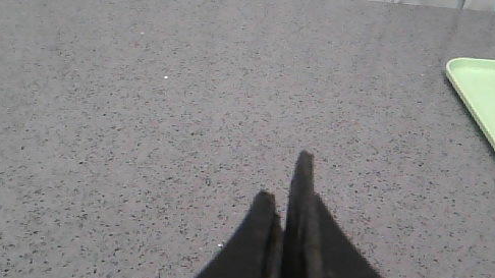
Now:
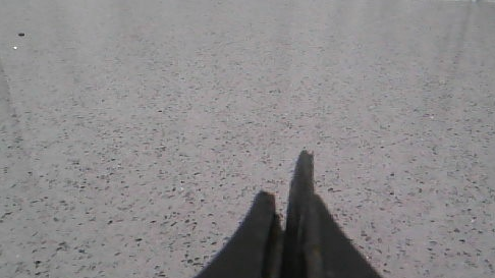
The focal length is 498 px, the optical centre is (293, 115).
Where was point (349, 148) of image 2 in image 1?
hidden
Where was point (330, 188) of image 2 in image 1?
hidden
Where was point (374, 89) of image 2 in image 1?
[290, 130]
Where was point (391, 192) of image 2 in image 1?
hidden
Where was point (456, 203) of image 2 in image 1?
hidden
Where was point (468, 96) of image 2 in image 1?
[372, 140]
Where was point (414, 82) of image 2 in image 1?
[327, 121]
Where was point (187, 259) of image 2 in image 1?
out of view
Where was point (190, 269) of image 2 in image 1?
out of view
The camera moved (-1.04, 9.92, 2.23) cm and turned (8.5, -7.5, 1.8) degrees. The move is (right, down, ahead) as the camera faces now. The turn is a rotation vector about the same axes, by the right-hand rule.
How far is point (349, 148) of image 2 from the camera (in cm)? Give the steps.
Match in image 1: hidden, so can't triangulate
Depth ≈ 31.8 cm
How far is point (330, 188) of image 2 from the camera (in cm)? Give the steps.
Match in image 1: hidden, so can't triangulate
Depth ≈ 27.6 cm
